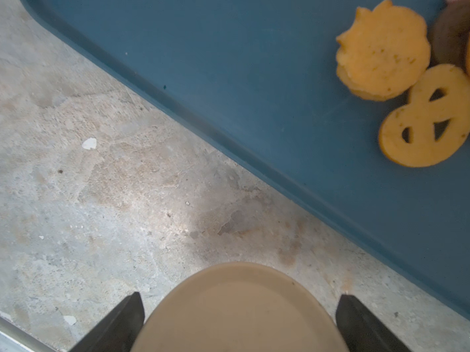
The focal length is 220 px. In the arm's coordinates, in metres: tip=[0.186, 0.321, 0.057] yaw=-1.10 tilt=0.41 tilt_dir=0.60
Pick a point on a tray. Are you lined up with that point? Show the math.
Tray: pixel (216, 39)
Where the gripper would land: (244, 259)
Offset right in the picture ≈ -0.015 m
Offset up in the picture ≈ 0.120 m
Picture right, in the arm's axes = (cos(yaw), sin(yaw)) = (cos(-1.10), sin(-1.10)) = (0.454, -0.891)
Picture up, in the arm's axes = (-sin(yaw), cos(yaw)) = (0.891, 0.454)
Move = offset right × picture right + offset up × picture up = -0.015 × (0.454, -0.891) + 0.120 × (0.891, 0.454) = (0.100, 0.068) m
Goal = tip + move = (0.186, 0.321) + (0.100, 0.068) = (0.286, 0.389) m
Length of the move = √(0.100² + 0.068²) = 0.121 m
Lined up (within 0.02 m)? 0.121 ≥ 0.02, so no
